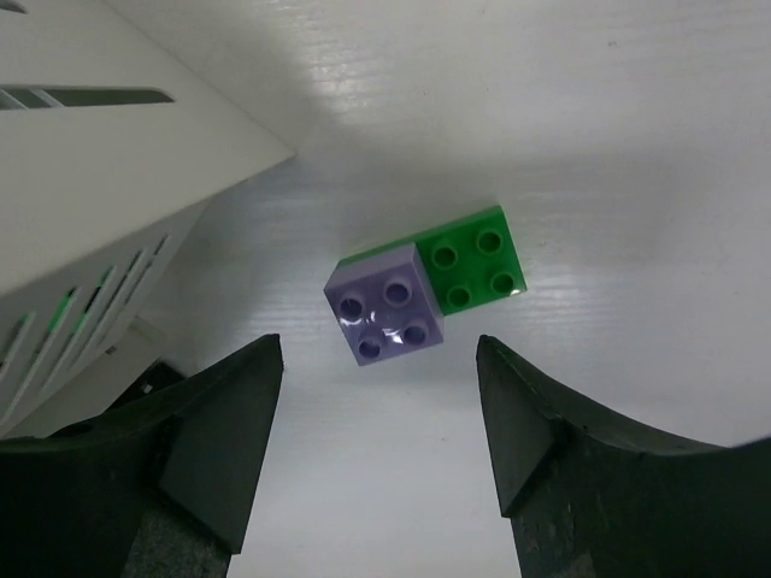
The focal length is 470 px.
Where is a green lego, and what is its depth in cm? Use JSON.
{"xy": [481, 258], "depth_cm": 16.3}
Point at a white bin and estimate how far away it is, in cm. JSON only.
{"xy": [110, 158], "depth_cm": 9.4}
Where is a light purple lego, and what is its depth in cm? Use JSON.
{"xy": [386, 313], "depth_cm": 15.3}
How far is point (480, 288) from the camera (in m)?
0.167
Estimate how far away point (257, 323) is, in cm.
19.5
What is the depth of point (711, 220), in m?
0.163
